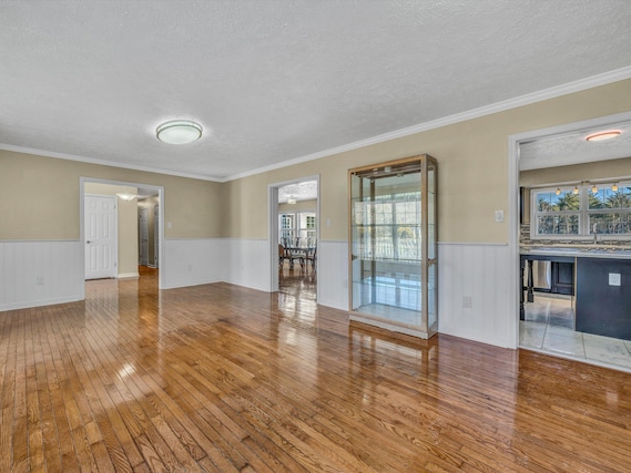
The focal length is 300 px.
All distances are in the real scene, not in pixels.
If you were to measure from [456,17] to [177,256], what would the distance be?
601 centimetres

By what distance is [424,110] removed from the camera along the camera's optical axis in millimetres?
3142

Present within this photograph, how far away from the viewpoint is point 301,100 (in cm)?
289

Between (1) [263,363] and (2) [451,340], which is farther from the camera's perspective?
(2) [451,340]

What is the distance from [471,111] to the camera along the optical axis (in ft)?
10.3

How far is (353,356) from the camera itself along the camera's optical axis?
9.03 feet

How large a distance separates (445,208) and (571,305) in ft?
9.79

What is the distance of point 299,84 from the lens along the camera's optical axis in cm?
258

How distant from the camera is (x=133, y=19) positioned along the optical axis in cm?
174

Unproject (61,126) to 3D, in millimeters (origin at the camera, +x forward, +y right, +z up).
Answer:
(3473, -3055, 1318)

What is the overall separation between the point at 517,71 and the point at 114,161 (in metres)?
5.83

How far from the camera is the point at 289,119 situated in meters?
3.35

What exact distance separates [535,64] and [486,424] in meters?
2.59

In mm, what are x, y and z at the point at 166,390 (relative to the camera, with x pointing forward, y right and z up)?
(2121, -1083, -1121)

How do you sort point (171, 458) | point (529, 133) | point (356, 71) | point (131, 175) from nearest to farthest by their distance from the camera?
1. point (171, 458)
2. point (356, 71)
3. point (529, 133)
4. point (131, 175)

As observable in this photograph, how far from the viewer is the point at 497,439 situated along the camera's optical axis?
65.8 inches

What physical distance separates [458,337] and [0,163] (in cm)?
658

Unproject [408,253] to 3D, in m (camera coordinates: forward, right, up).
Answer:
(3.57, 1.11, -0.20)

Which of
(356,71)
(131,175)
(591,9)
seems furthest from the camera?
(131,175)

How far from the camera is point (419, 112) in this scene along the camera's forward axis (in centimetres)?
320

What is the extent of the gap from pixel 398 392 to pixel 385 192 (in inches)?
93.7

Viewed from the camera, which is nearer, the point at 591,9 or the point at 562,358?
the point at 591,9

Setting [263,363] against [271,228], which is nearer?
[263,363]
